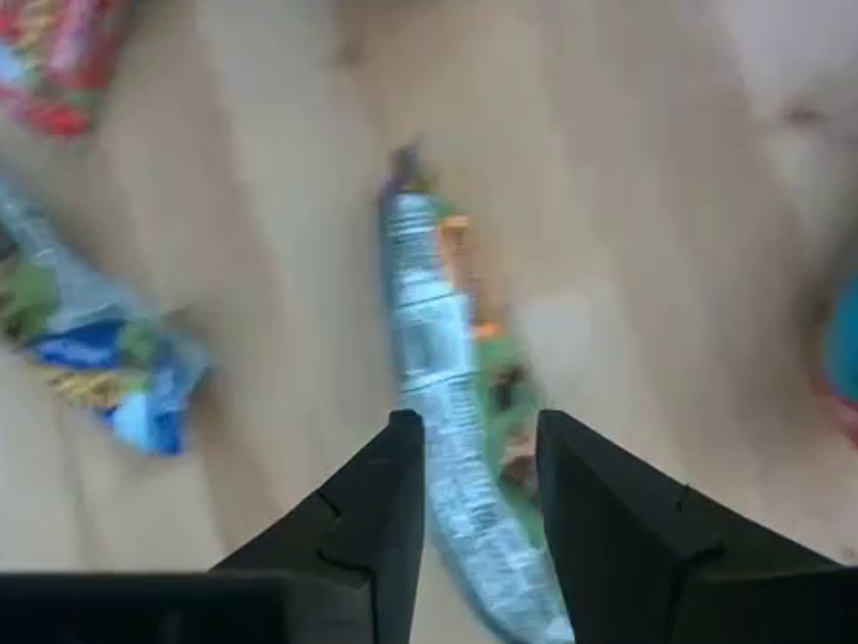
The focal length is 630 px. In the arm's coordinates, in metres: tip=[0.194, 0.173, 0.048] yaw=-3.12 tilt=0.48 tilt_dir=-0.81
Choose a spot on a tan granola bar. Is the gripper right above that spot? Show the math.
Tan granola bar: pixel (456, 466)
Going straight down, the gripper lands at: (546, 406)
Gap right in the picture ≈ -0.017 m
Gap up in the picture ≈ -0.012 m
Picture right, in the arm's axes = (cos(yaw), sin(yaw)) = (cos(-3.12), sin(-3.12)) = (-1.000, -0.022)
Picture up, in the arm's axes = (-sin(yaw), cos(yaw)) = (0.022, -1.000)
Move = gap right * picture right + gap up * picture up = -0.017 * (-1.000, -0.022) + (-0.012) * (0.022, -1.000) = (0.017, 0.012) m
Goal = tip + move = (0.194, 0.173) + (0.017, 0.012) = (0.211, 0.185) m
Length of the move = sqrt(0.017^2 + 0.012^2) = 0.021 m
Lined up (within 0.02 m)? 0.021 >= 0.02, so no
